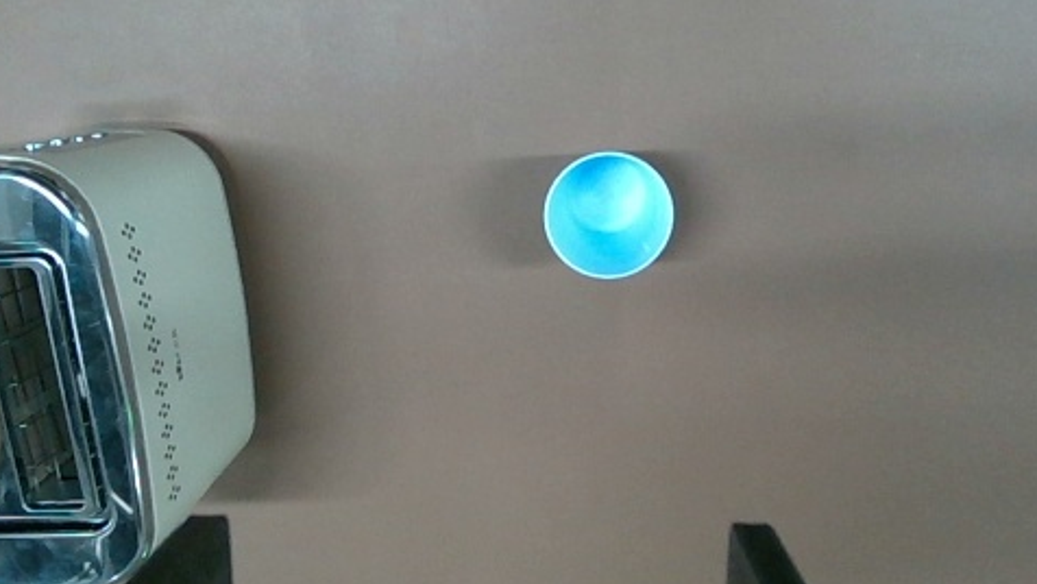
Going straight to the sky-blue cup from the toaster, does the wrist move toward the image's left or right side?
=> right
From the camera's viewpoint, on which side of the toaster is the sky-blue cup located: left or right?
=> right
